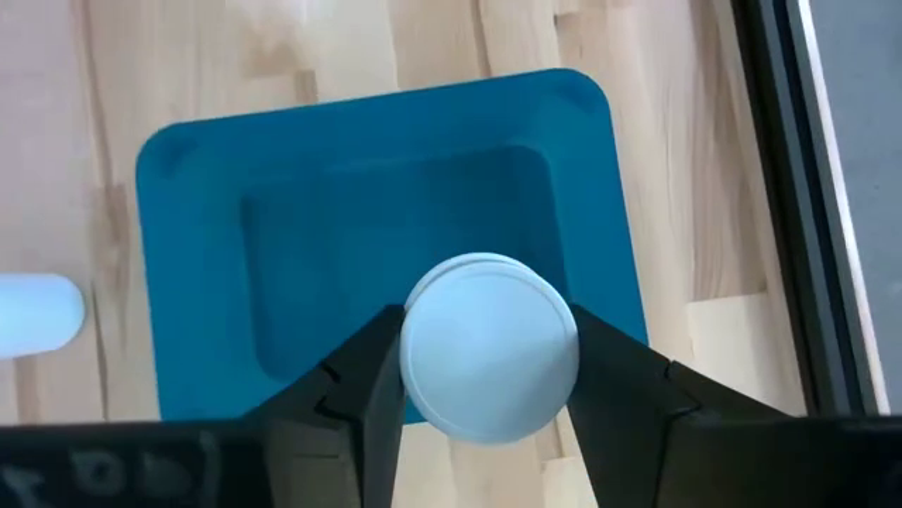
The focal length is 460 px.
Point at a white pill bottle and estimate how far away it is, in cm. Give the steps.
Pixel: (491, 350)
Endpoints: (489, 253), (489, 443)
Apparent size = 443 - 253 = 190 px
Physical size: about 3.8 cm
Distance = focal length * physical size / apparent size = 460 * 3.8 / 190 = 9.2 cm
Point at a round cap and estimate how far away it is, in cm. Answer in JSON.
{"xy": [422, 352], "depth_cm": 9.0}
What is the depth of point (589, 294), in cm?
23.8
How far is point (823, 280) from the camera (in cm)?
22.9
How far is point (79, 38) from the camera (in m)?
0.25
